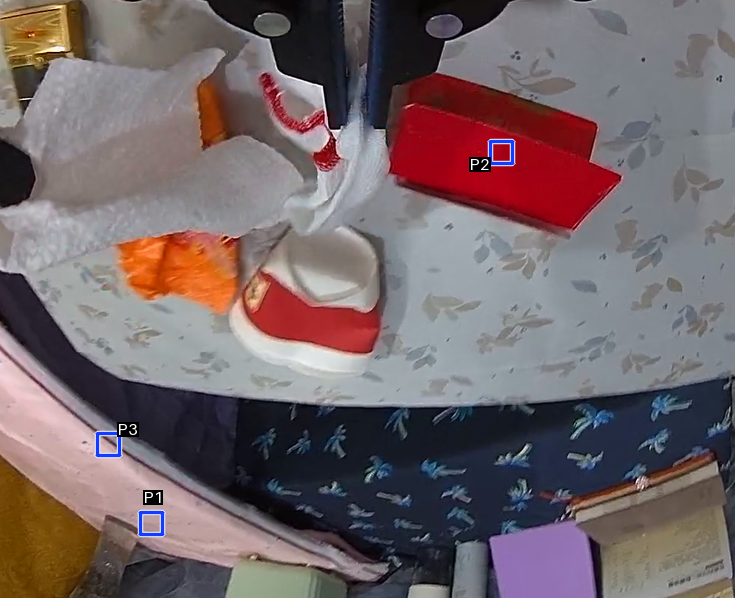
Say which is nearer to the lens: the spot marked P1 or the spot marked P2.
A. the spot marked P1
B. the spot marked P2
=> B
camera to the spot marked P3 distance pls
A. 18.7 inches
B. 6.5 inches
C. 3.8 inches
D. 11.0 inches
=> A
